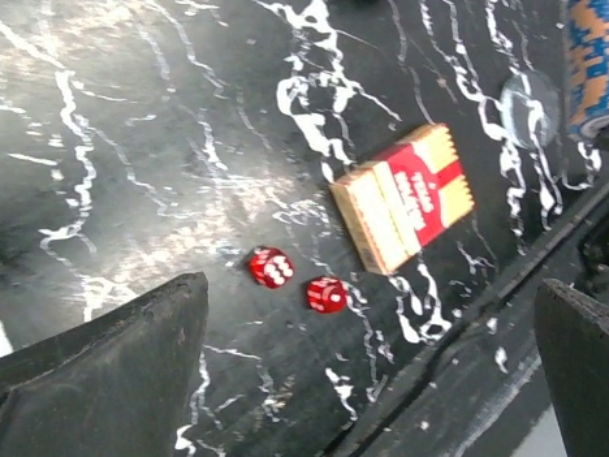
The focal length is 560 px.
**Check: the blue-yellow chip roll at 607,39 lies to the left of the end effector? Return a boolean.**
False

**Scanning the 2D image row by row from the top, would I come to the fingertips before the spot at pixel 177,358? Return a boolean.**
True.

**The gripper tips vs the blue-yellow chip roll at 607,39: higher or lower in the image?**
Lower.

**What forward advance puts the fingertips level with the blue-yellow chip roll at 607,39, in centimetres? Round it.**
14 centimetres.

